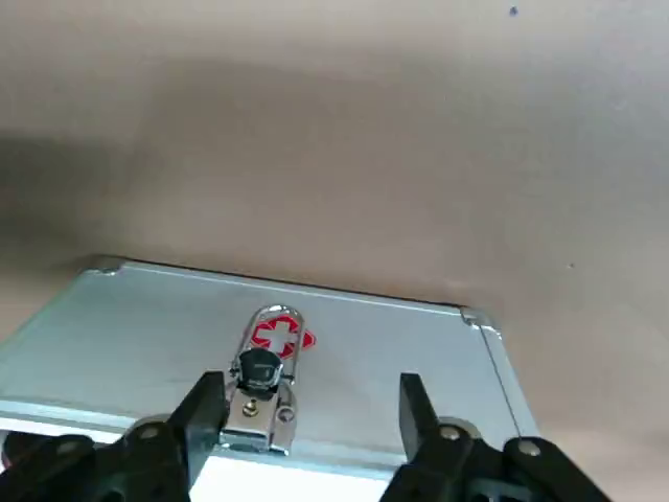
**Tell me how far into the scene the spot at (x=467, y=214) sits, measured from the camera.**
22.2 cm.

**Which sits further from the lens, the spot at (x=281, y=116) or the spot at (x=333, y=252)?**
The spot at (x=333, y=252).

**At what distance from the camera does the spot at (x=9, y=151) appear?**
22.3 cm.

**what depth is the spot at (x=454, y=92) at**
19.2 cm.

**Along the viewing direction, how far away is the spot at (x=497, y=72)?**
18.6 cm.

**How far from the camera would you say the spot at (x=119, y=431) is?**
15.2 cm.

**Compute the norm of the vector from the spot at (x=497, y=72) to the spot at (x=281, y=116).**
10.4 cm.

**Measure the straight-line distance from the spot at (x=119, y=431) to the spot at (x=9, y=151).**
17.4 cm.

